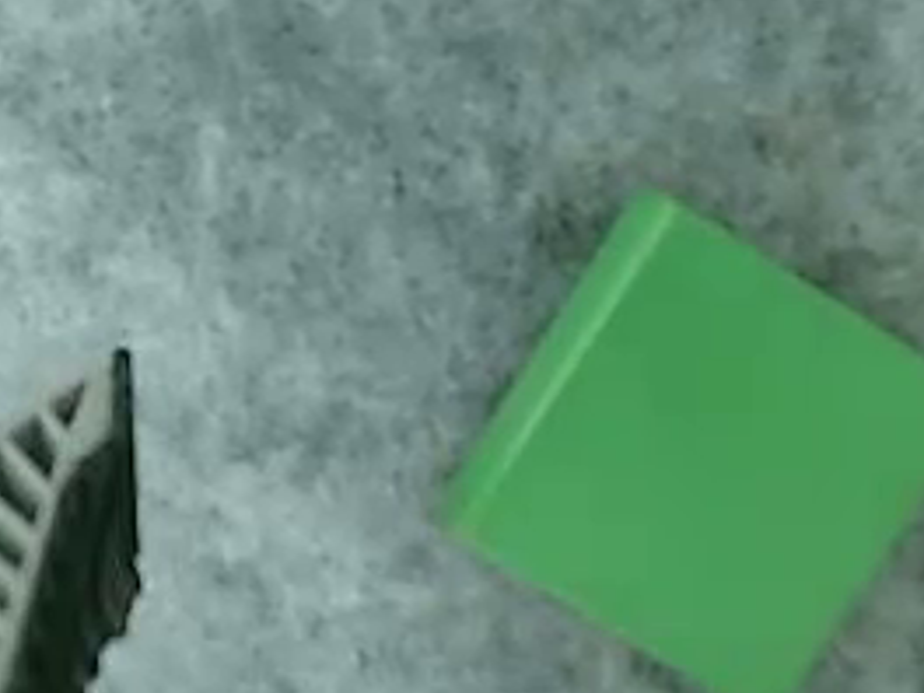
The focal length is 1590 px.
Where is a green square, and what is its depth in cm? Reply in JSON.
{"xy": [712, 456], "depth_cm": 13.1}
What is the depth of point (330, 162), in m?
0.132
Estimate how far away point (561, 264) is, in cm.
13.4
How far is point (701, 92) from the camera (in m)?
0.133
